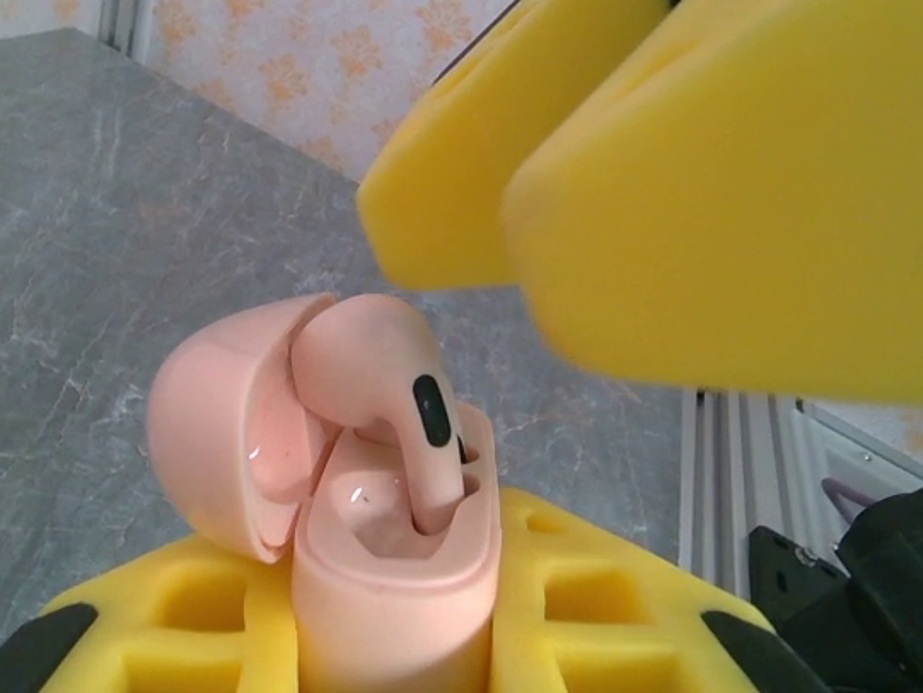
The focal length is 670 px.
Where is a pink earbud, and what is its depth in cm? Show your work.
Pixel: (365, 359)
Endpoints: (320, 313), (459, 466)
Size in pixels = √((459 - 320)² + (466 - 313)²) = 207 px
Actual size ≈ 2.3 cm
Depth = focal length · actual size / size in pixels = 670 · 2.3 / 207 = 7.4 cm
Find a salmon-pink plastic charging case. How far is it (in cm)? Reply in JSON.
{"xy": [391, 599], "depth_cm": 5.7}
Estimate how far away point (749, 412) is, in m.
0.590
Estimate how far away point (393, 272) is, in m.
0.091
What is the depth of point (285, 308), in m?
0.081
